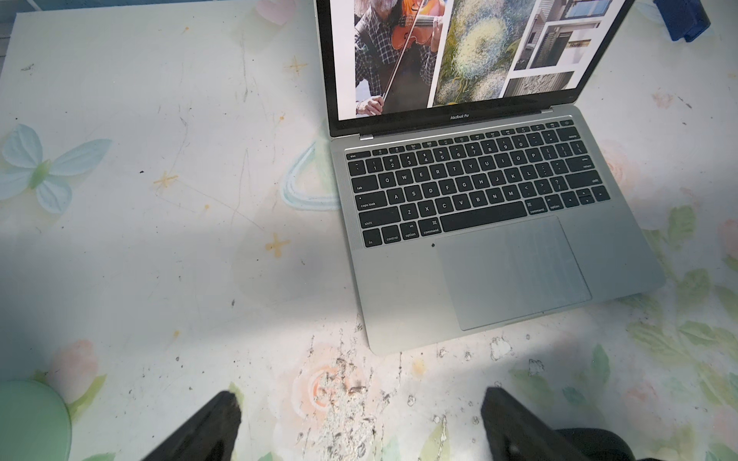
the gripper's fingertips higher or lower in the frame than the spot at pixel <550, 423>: higher
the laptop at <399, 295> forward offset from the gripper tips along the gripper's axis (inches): 5
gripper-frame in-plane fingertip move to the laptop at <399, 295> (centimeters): right by 4; down by 6
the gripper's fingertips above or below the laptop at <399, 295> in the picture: below
